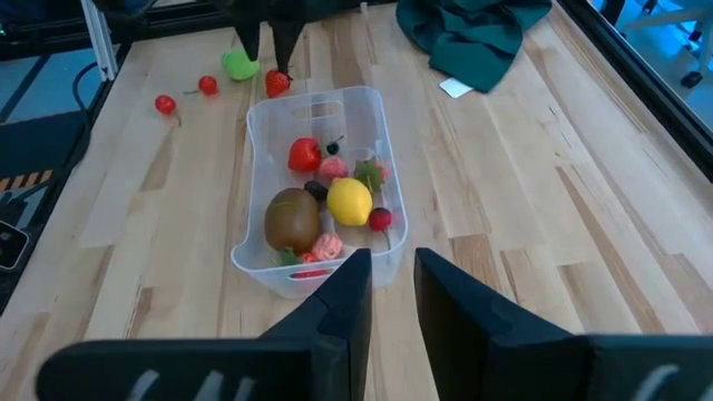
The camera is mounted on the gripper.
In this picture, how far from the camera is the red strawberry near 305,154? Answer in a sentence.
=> From the lens, the red strawberry near 305,154 is about 40.4 cm away.
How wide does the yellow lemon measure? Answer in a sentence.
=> From the image, the width of the yellow lemon is estimated at 4.4 cm.
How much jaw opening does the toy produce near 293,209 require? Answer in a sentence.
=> The toy produce near 293,209 is roughly 5.0 cm across.
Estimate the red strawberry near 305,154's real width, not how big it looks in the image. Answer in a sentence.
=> The true width of the red strawberry near 305,154 is 3.5 cm.
